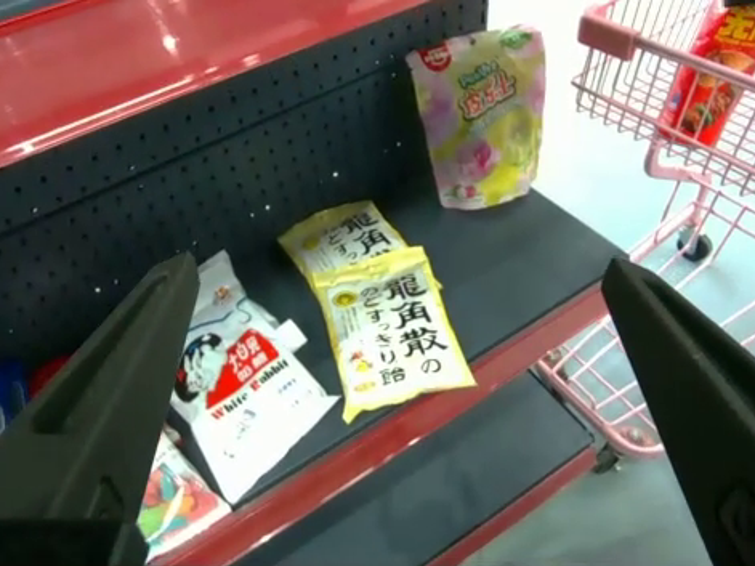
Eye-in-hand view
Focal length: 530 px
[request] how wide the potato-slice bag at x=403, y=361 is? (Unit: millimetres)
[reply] 124
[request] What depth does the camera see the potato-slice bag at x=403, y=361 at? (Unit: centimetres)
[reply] 52.9
